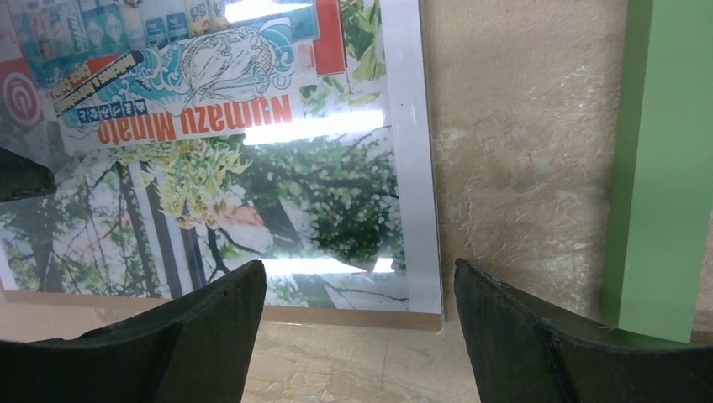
1. From where this photo was taken, how far away is the spot at pixel <520, 120>?
A. 7 centimetres
B. 13 centimetres
B
2. Compute the depth of the spot at pixel <273, 222> in camera coordinates.
A. 9 centimetres
B. 5 centimetres
C. 17 centimetres
C
3. Compute the norm of the vector from the spot at pixel <273, 222> to the spot at pixel <7, 129>.
A. 30 centimetres
B. 18 centimetres
C. 83 centimetres
D. 50 centimetres
B
4. Find the distance between the spot at pixel <19, 176> and the camera.
A. 87 centimetres
B. 8 centimetres
C. 18 centimetres
D. 40 centimetres
C
5. Answer this for the image: the spot at pixel <7, 129> closer to the camera than the spot at pixel <539, 384>?
A. No
B. Yes
A
